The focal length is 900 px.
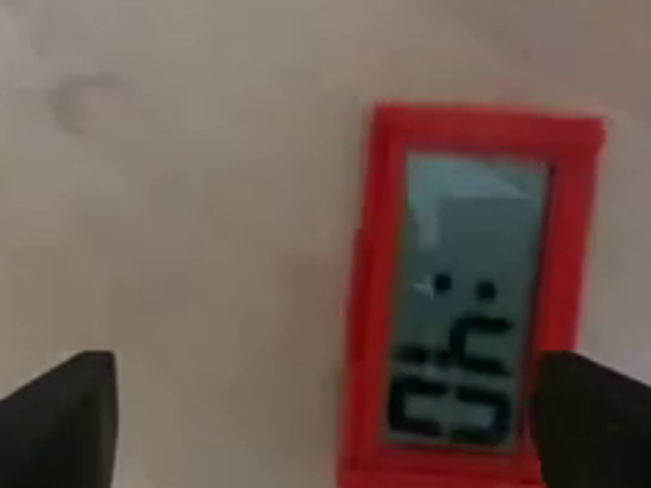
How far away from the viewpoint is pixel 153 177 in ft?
0.497

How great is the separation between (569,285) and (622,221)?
0.059ft

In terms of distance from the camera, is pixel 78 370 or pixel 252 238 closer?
pixel 78 370

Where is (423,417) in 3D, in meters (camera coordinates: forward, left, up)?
(0.149, -0.015, -0.028)

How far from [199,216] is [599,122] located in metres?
0.067

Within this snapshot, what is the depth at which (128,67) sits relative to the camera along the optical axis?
0.149m

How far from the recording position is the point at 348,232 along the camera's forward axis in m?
0.155

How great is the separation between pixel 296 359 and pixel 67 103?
59mm

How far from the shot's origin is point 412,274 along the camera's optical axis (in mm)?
146

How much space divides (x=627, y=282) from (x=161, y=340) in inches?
3.18

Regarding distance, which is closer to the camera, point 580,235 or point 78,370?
point 78,370

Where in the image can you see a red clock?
[467,307]

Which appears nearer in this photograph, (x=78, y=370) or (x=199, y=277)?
(x=78, y=370)

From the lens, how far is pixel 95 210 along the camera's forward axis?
15.1cm

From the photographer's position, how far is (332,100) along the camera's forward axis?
0.497ft

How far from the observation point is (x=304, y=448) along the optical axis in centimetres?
15.9

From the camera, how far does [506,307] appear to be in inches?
5.79

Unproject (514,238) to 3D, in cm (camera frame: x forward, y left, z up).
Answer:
(14.6, -2.9, 0.1)
